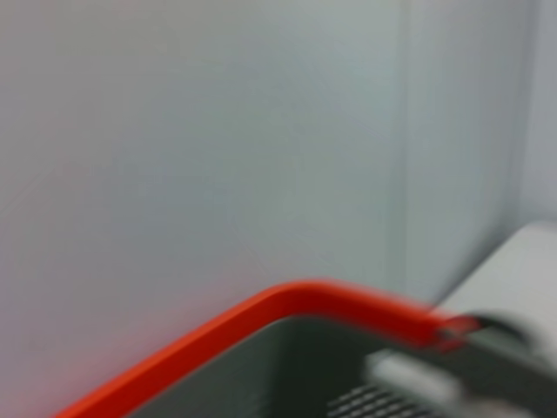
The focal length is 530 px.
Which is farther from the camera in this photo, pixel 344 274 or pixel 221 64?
pixel 344 274

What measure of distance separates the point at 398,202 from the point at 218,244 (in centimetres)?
26.6

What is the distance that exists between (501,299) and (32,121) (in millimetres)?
619

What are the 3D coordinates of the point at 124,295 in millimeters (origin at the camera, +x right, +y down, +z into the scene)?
(-89, 50, 321)

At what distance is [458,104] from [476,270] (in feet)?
0.838

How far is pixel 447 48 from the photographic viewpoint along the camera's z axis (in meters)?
0.581

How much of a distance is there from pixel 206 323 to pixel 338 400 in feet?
0.404

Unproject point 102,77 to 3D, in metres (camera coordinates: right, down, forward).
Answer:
(-0.088, -0.070, 0.276)

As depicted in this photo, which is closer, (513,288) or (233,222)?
(233,222)

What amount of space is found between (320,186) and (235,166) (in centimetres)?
10.9

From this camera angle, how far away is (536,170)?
32.35 inches

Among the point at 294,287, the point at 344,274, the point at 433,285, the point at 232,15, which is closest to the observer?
the point at 232,15

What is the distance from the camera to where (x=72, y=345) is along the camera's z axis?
11.88 inches

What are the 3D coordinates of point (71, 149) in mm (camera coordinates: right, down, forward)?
(-103, -33, 274)

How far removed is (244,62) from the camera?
1.149ft

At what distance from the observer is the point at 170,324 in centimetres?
35.3

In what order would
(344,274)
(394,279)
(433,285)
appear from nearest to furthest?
(344,274) → (394,279) → (433,285)

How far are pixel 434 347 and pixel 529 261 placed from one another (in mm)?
506

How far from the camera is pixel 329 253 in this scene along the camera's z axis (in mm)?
486

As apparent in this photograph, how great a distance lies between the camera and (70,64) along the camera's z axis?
262mm

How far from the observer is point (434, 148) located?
2.013ft

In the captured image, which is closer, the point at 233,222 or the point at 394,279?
the point at 233,222

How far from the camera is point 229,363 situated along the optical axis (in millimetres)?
374
